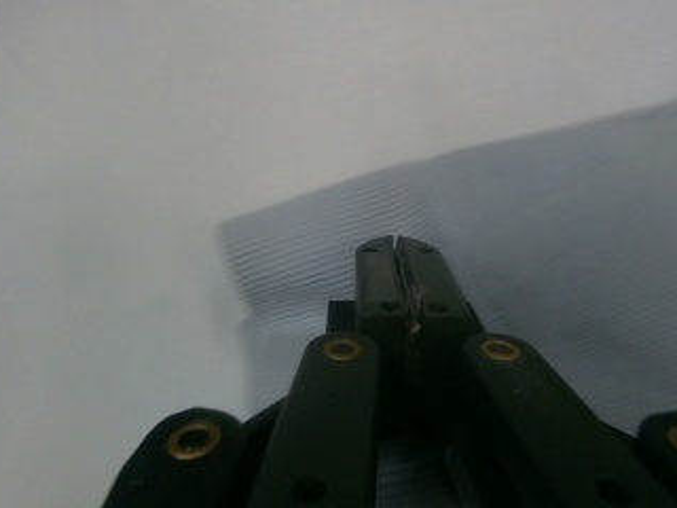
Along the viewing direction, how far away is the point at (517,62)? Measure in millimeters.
Roughly 159 mm
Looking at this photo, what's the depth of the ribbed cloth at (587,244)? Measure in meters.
Roughly 0.117 m
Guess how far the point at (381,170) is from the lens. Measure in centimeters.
Roughly 13.6 cm
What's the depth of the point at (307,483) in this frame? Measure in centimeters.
Roughly 5.1 cm
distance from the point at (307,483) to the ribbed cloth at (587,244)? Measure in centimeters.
Roughly 9.9 cm
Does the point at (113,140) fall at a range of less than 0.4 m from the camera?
Yes
